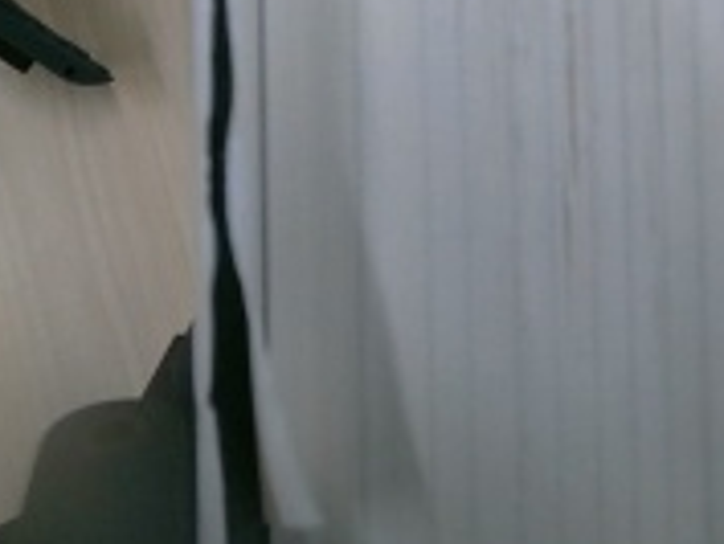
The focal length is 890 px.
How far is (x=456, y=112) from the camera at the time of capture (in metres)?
0.067

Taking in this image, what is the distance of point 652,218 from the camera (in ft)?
0.214

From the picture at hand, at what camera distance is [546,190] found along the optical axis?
0.066m

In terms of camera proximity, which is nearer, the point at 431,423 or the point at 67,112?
the point at 431,423

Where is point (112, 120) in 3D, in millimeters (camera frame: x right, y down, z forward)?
(-73, -45, 265)

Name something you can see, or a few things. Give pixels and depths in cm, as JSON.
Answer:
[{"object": "page block", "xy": [586, 206], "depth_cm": 6.6}]

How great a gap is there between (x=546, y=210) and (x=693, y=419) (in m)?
0.019

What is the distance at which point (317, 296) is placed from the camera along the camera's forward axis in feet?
0.224

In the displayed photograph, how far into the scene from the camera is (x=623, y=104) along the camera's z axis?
65 millimetres

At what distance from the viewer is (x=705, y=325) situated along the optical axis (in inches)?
2.55

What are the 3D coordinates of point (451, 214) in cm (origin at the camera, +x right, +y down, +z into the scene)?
(0.7, -0.4, 6.7)

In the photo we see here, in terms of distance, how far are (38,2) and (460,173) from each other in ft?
0.783

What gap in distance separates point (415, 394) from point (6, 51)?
0.683ft

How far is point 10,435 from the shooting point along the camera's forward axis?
26.5 centimetres

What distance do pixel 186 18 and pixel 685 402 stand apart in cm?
22.8

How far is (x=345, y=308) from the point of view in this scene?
68 mm

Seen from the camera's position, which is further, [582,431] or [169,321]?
[169,321]
